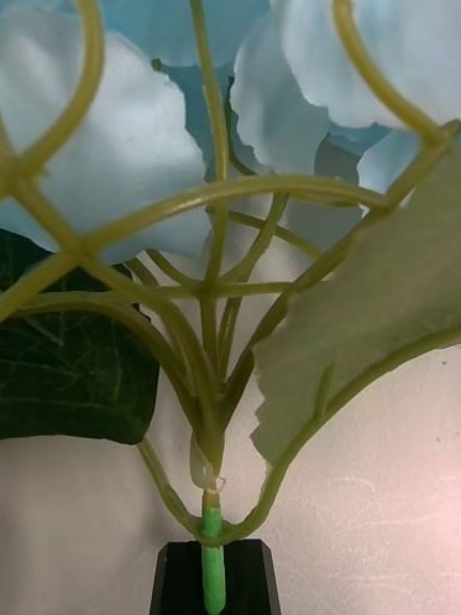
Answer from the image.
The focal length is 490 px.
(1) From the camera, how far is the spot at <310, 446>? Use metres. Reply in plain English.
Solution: The spot at <310, 446> appears at a camera distance of 0.108 m.
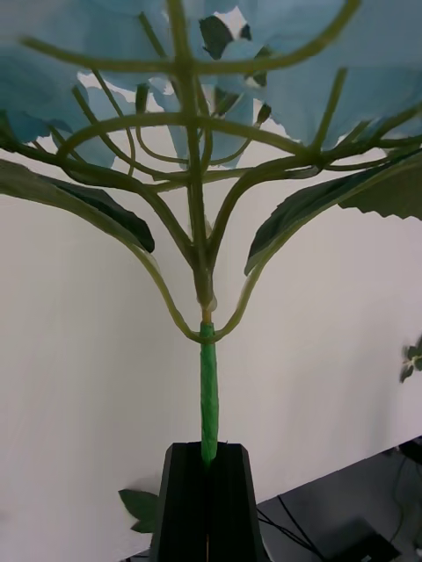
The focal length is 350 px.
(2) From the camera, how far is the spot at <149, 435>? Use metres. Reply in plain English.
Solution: The spot at <149, 435> appears at a camera distance of 0.437 m.
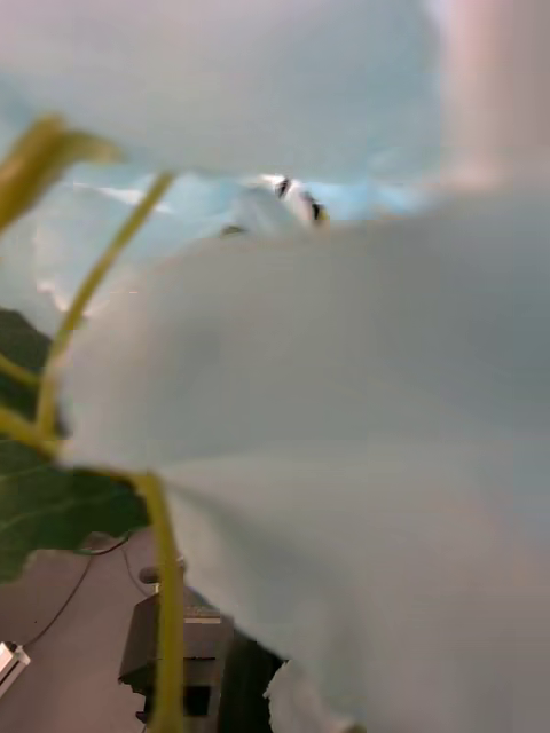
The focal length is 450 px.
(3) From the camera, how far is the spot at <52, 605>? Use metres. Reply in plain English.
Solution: The spot at <52, 605> appears at a camera distance of 2.147 m.
